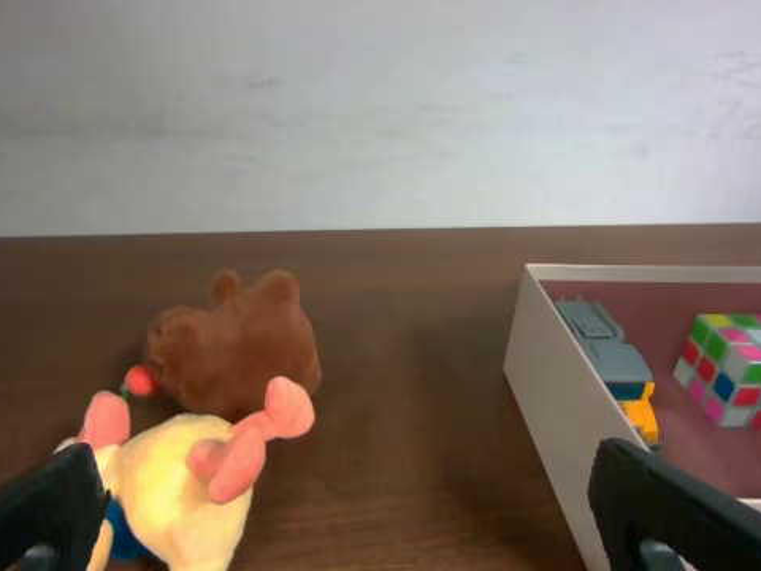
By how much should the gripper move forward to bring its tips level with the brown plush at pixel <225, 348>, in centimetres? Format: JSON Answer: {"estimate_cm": 20.2}
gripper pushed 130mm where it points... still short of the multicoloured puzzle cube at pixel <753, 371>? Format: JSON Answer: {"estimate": true}
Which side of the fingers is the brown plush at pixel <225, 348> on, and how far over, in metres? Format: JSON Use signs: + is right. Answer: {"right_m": -0.079}
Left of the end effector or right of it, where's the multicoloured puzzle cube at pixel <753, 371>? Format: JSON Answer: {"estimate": "right"}
